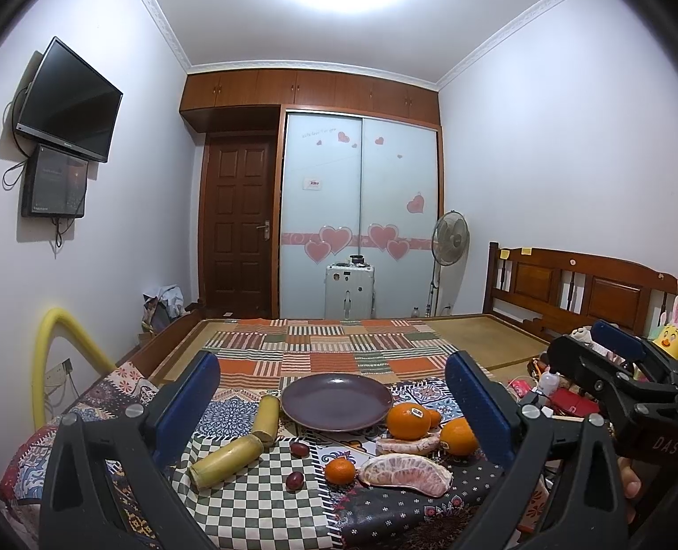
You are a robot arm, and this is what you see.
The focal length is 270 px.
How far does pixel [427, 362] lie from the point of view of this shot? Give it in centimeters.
Maybe 103.4cm.
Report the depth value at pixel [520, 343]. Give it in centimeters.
Estimated at 116.7cm.
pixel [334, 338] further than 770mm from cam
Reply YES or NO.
YES
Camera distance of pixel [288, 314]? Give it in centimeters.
234.7cm or so.
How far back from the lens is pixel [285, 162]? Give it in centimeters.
Close to 219.6cm.
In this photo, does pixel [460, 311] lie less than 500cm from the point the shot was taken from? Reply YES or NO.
YES
